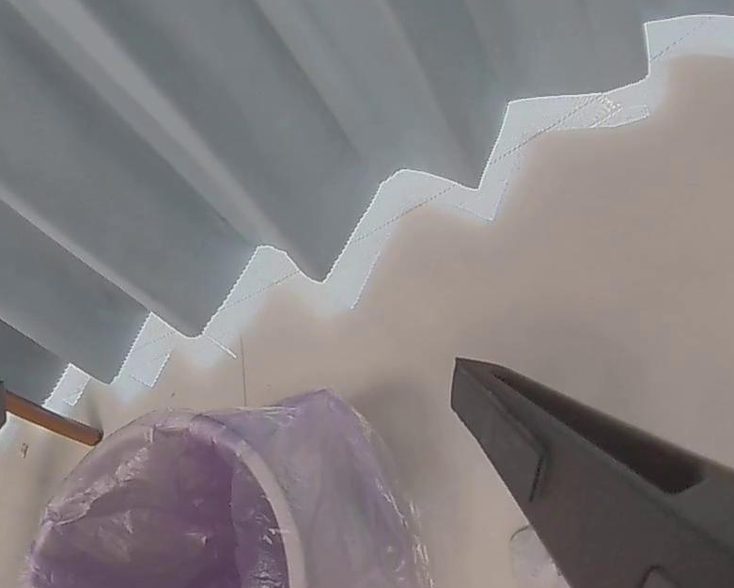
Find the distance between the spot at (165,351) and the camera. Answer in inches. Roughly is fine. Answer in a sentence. Measured from the camera, the spot at (165,351) is 28 inches away.
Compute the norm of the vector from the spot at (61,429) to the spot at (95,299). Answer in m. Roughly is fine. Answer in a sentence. The direct distance between the spot at (61,429) and the spot at (95,299) works out to 0.20 metres.
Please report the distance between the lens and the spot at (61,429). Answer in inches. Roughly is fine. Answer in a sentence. The distance between the lens and the spot at (61,429) is 25 inches.
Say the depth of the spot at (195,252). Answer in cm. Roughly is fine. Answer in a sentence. Seen from the camera, the spot at (195,252) lies at a depth of 60 centimetres.
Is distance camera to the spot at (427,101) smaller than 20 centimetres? No
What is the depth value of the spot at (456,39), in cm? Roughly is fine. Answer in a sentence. Measured from the camera, the spot at (456,39) is 45 centimetres away.
